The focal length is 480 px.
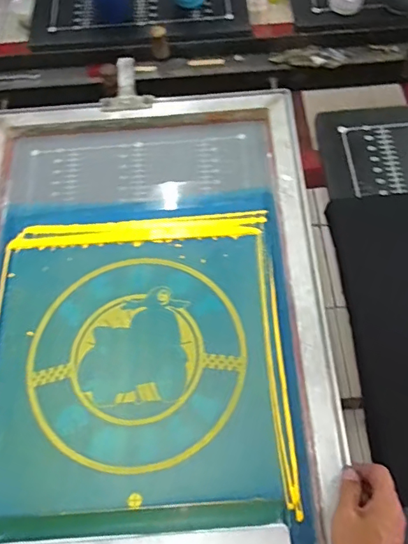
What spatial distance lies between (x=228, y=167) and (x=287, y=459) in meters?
0.413

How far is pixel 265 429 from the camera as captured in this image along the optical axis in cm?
56.0

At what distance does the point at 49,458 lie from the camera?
558 millimetres

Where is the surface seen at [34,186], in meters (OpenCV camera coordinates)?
(-0.251, -0.128, 0.721)

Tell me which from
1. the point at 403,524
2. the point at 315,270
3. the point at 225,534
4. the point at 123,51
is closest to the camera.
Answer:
the point at 403,524

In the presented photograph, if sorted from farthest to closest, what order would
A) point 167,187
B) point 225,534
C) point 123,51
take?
point 123,51
point 167,187
point 225,534

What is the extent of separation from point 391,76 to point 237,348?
526 mm

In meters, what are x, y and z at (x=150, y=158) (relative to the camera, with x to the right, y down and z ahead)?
(-0.082, -0.174, 0.734)

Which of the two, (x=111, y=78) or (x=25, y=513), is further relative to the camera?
(x=111, y=78)

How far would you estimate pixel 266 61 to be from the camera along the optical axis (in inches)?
31.66

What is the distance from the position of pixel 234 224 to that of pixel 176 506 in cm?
36.0

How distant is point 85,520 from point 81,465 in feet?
0.183

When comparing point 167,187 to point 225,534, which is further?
point 167,187

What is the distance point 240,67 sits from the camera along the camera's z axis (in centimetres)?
79.9

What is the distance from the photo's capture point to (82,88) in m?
0.796

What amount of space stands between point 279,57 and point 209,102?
0.157 m

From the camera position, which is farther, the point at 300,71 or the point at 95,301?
the point at 300,71

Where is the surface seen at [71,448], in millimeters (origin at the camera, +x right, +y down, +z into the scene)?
(-151, 201, 562)

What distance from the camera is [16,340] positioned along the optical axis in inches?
24.61

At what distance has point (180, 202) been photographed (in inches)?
27.78

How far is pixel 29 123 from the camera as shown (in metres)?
0.757

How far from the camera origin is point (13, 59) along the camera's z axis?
854mm

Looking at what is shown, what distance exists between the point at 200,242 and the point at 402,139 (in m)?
0.356
